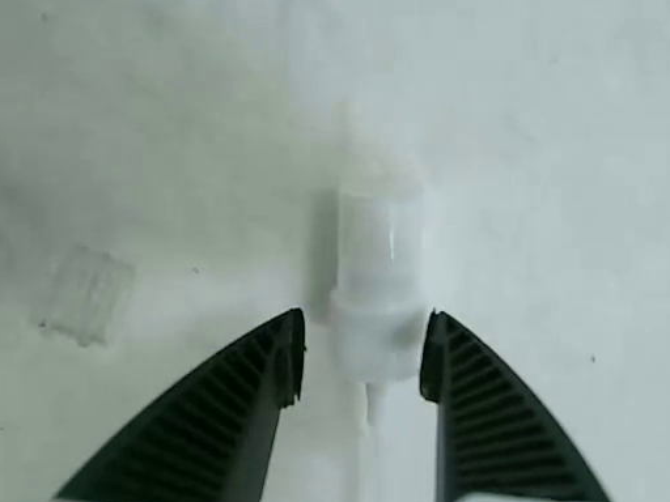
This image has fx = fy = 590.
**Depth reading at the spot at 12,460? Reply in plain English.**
Its depth is about 16.1 cm.

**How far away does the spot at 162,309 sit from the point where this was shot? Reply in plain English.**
14.5 cm or so.

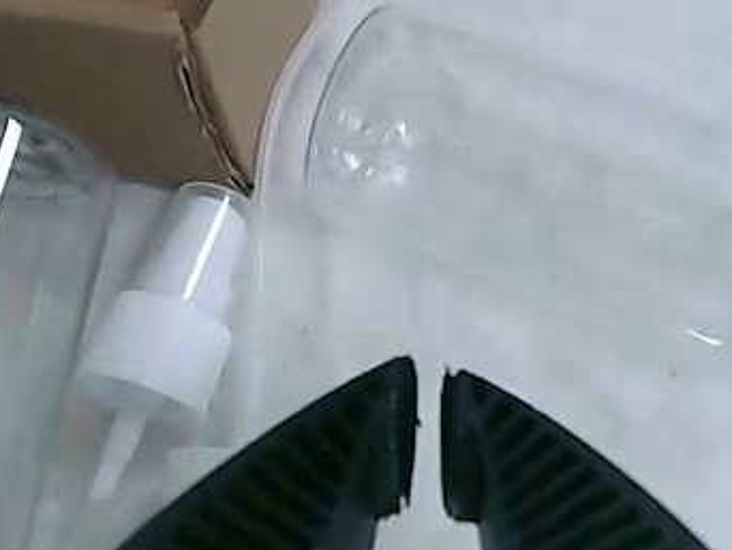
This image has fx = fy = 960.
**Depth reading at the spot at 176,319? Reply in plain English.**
Its depth is about 17.6 cm.

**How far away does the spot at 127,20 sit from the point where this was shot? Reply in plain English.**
15.6 cm or so.

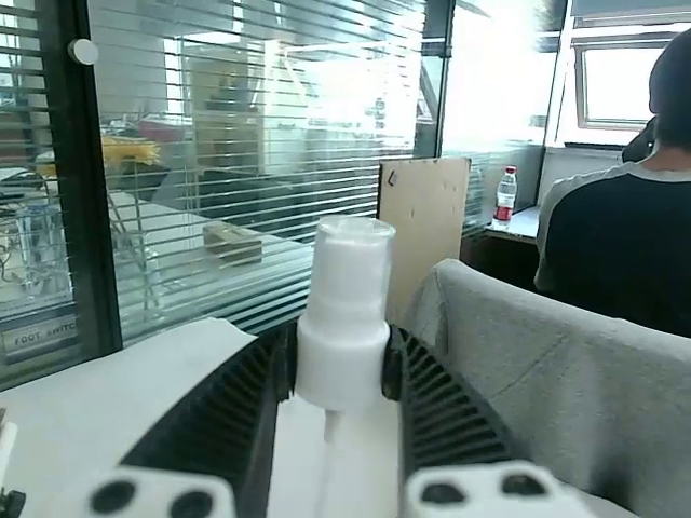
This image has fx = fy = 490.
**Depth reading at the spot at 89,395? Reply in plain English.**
Its depth is about 65.7 cm.

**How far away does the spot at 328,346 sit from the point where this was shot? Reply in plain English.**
12.4 cm or so.

